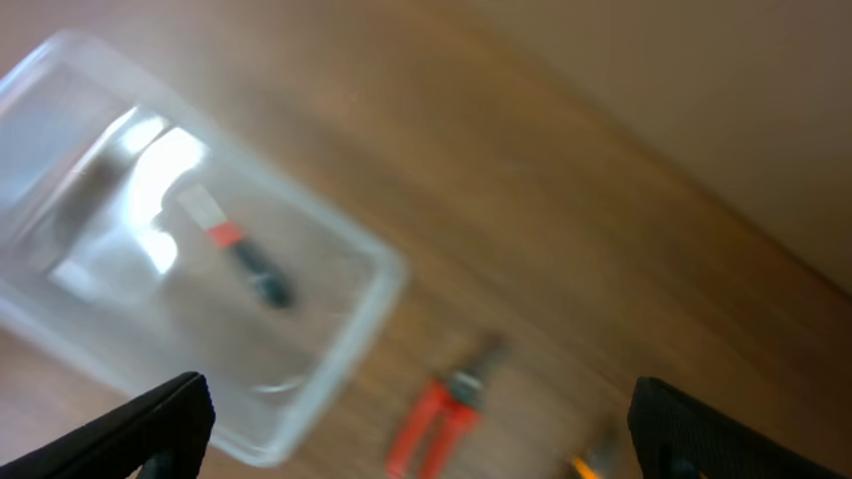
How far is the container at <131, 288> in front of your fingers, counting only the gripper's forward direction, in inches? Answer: 10.5 inches.
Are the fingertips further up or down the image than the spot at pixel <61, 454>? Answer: Up.
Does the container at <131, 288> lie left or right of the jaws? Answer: Left.
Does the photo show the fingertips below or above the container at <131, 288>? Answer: Below.
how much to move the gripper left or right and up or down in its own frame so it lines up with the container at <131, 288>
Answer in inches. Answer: Left by 10.6 inches, down by 5.3 inches.
